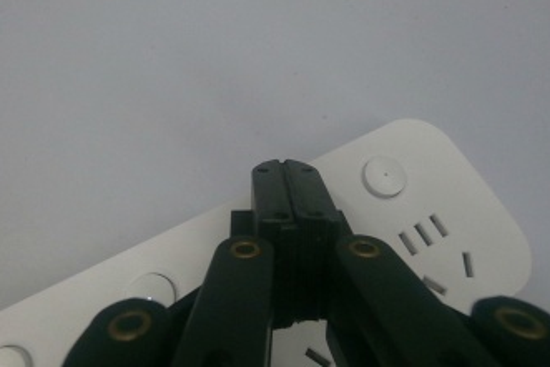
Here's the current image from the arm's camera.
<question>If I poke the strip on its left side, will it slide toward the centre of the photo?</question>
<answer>no</answer>
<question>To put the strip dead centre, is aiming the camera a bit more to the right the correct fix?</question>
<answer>yes</answer>
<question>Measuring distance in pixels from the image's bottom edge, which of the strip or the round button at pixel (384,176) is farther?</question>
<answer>the round button</answer>
